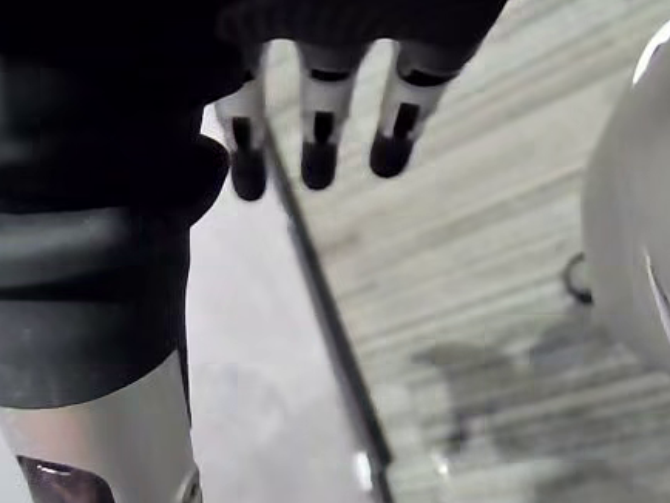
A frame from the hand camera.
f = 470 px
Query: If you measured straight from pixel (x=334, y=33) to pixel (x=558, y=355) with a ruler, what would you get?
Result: 54.8 cm
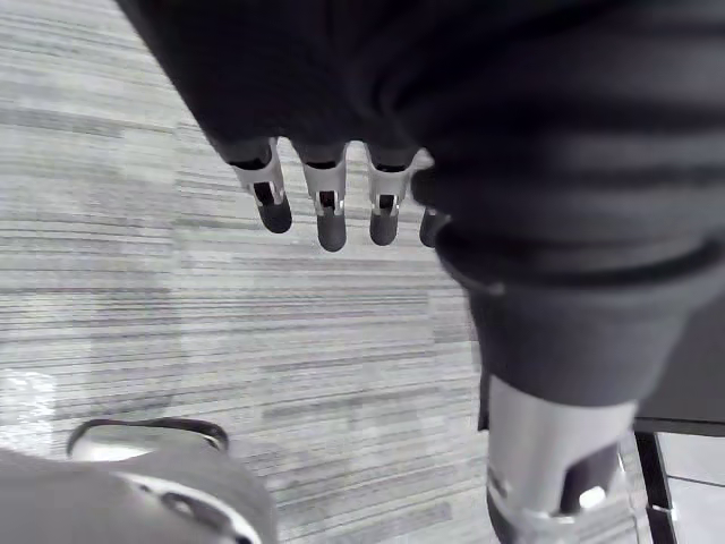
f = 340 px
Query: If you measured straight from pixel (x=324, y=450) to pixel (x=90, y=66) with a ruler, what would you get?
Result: 68.4 cm
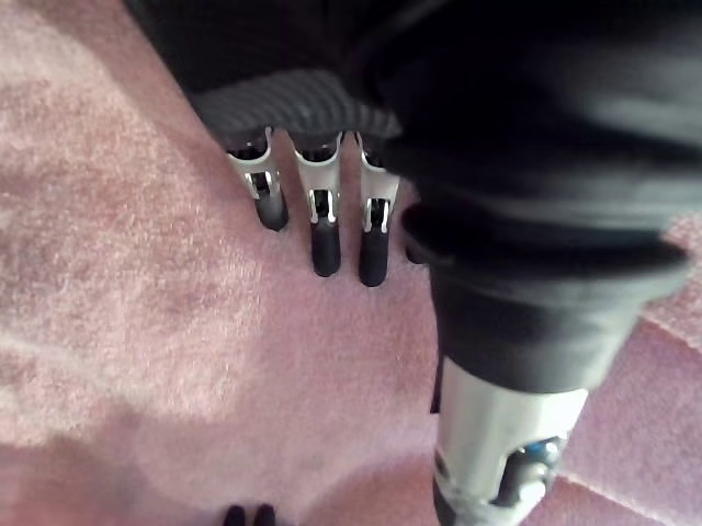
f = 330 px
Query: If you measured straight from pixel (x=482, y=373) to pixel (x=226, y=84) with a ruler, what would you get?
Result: 6.9 cm
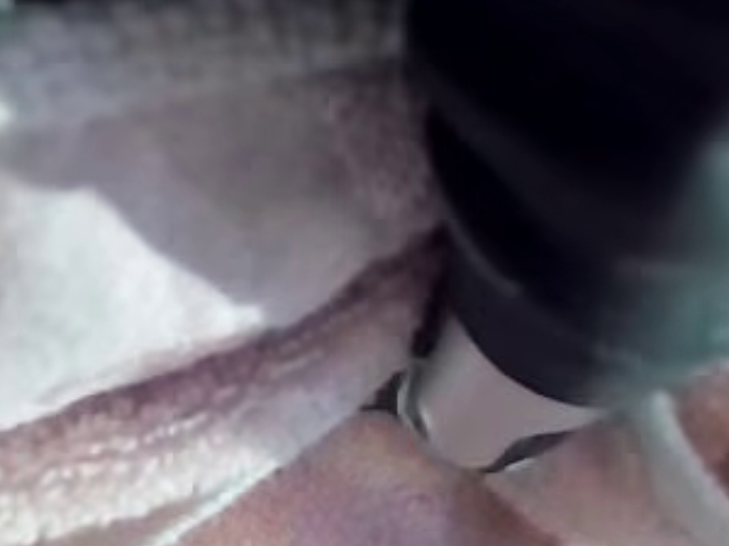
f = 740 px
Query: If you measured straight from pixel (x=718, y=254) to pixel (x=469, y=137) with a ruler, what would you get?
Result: 2.4 cm
